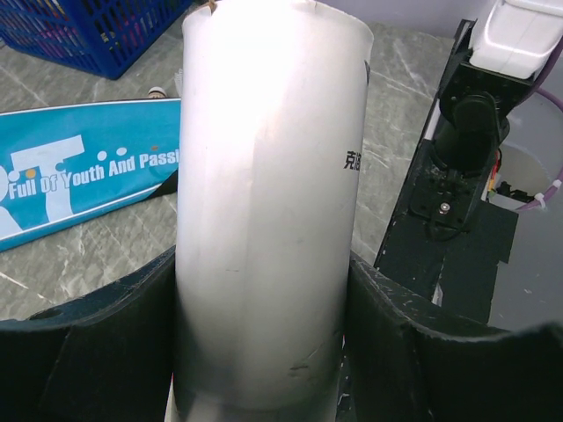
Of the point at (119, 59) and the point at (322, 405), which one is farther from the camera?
point at (119, 59)

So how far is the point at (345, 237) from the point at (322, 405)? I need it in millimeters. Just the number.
57

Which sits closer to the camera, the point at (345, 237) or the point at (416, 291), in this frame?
point at (345, 237)

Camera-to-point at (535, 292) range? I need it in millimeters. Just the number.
340

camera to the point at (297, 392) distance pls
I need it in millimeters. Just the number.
105

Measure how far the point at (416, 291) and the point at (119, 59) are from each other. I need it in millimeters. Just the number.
526

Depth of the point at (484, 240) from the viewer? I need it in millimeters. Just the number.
368

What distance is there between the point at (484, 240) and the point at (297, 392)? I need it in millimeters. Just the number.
341

